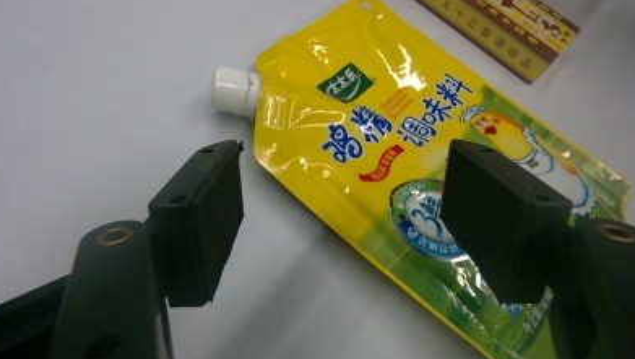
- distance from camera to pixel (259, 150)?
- The estimated depth of pixel (259, 150) from the camera is 15.7 cm.
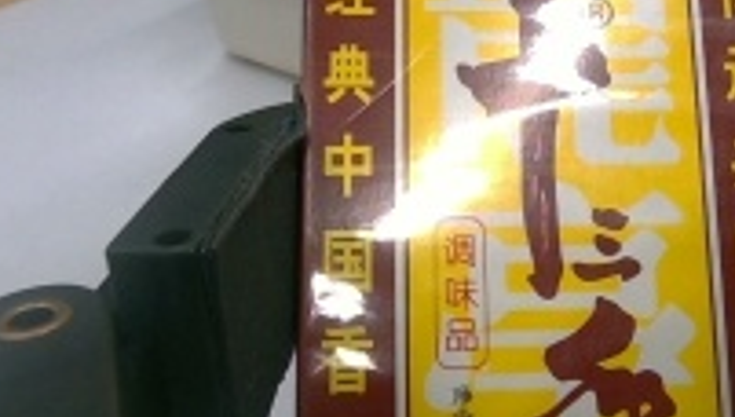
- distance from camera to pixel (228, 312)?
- The estimated depth of pixel (228, 312) from the camera is 6.8 cm.
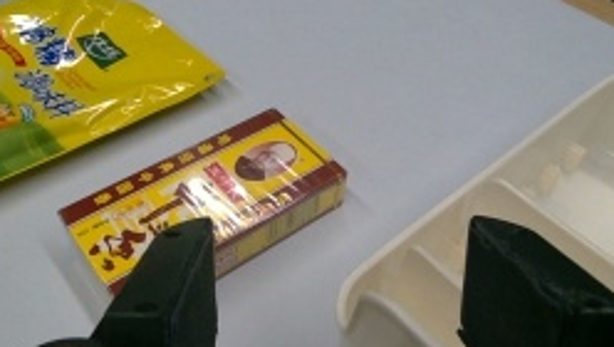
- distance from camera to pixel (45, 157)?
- The estimated depth of pixel (45, 157) from the camera is 26.9 cm.
